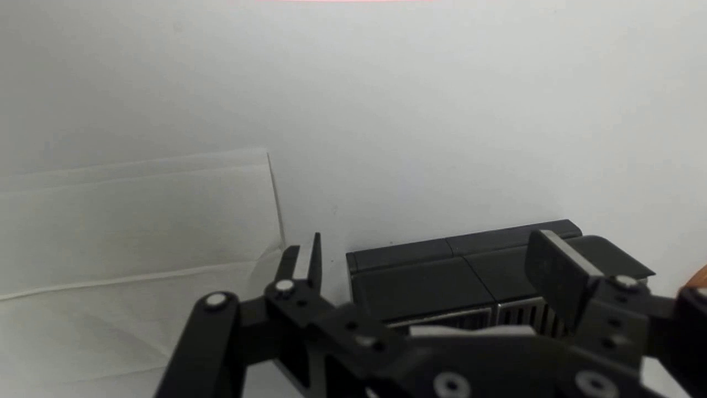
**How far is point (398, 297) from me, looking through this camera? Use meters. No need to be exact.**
Close to 0.21 m.

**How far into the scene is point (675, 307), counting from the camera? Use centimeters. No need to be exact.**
Estimated at 11 cm.

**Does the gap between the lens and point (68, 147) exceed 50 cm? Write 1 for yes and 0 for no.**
0

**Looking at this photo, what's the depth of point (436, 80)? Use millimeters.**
That's 220 mm.

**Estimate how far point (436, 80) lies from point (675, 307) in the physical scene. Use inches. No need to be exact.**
Just about 6 in.

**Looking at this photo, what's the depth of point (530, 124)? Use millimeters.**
Roughly 240 mm from the viewpoint.

